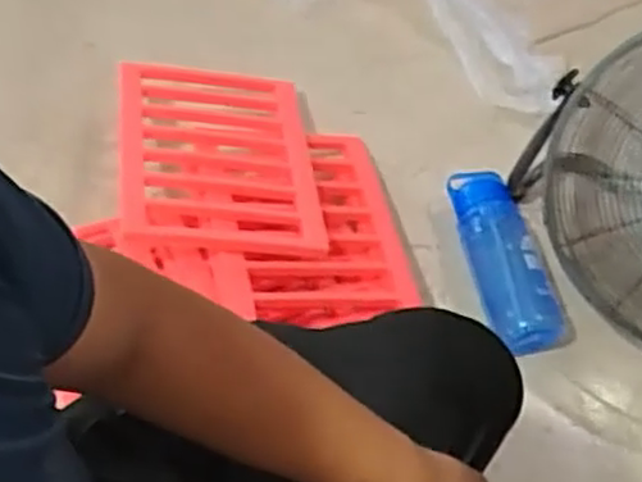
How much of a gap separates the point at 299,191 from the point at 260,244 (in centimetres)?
13.1

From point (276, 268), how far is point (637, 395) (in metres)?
0.59

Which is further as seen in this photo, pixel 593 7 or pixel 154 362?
pixel 593 7

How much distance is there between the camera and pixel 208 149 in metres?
1.30

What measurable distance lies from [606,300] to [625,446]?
232 millimetres

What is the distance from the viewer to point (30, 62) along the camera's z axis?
4.990 feet

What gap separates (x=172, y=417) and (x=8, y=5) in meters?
1.25

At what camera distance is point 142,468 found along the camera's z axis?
0.56m

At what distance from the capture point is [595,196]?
4.686ft

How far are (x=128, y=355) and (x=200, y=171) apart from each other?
0.77 m

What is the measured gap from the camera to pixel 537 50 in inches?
61.88

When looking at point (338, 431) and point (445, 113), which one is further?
point (445, 113)

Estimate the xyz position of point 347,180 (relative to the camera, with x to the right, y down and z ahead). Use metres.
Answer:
(0.043, -0.098, 1.371)

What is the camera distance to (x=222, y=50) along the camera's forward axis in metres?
1.55

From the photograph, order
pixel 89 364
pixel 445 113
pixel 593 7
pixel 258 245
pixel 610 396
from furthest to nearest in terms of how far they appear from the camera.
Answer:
pixel 593 7 > pixel 445 113 > pixel 610 396 > pixel 258 245 > pixel 89 364

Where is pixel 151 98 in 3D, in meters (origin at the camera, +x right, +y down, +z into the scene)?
(-0.268, -0.227, 1.335)

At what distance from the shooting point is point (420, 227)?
141.4 centimetres

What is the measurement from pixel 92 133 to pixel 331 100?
427mm

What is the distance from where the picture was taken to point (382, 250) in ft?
4.29

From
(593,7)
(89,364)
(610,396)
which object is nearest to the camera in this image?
(89,364)

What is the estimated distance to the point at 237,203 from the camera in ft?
4.10

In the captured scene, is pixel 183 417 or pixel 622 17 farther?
pixel 622 17

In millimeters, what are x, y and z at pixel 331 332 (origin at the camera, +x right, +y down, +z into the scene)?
(8, 76, 707)
